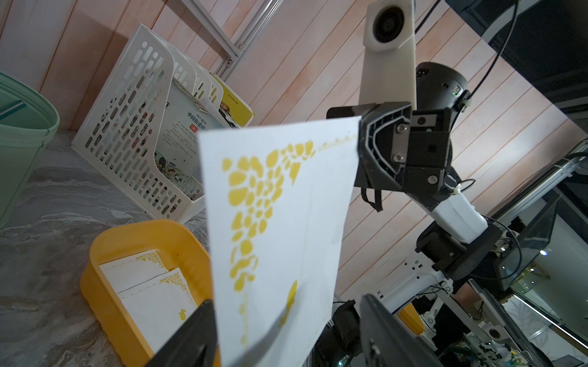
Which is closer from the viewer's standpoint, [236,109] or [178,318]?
[178,318]

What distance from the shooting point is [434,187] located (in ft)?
0.525

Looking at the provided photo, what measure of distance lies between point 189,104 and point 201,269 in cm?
31.5

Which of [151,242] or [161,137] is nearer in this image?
[151,242]

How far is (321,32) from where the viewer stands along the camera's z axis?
684 mm

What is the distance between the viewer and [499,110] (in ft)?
2.127

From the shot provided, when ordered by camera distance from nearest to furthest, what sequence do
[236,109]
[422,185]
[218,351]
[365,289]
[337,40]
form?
[422,185] < [218,351] < [236,109] < [337,40] < [365,289]

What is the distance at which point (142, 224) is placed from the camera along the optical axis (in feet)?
1.054

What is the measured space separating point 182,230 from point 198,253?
0.168 feet

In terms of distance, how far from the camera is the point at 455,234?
0.375 m

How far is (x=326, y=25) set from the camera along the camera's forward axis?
679 mm

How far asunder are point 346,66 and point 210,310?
0.780m

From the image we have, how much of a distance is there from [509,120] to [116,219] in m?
1.076

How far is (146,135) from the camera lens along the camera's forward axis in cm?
39.7

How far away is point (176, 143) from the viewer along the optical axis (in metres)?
0.441

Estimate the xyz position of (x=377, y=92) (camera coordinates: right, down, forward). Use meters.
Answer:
(0.078, -0.078, 0.180)

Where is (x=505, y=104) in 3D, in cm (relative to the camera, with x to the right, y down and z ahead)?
(67.8, -24.6, 64.4)
